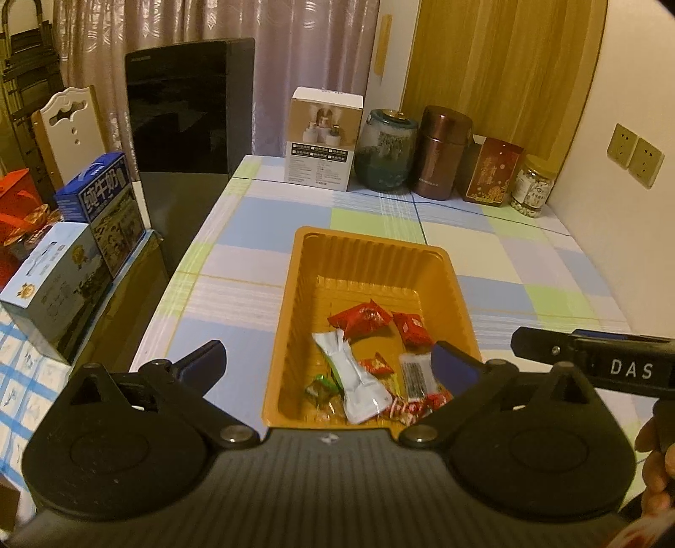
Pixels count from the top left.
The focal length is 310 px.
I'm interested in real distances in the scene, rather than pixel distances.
The direct distance between the spot at column 196, row 75 and the spot at column 531, row 425 works out to 86.6 cm.
The range from the camera to the spot at column 517, row 321 is 42.8 cm.
The actual distance between the spot at column 85, row 144 and the spot at column 111, row 402 is close to 141.4 cm.
In the depth comparison of the spot at column 531, row 425 and the spot at column 471, row 38, the closer one is the spot at column 531, row 425.
The distance from the camera to the spot at column 85, row 144 comes out to 94.6 cm.
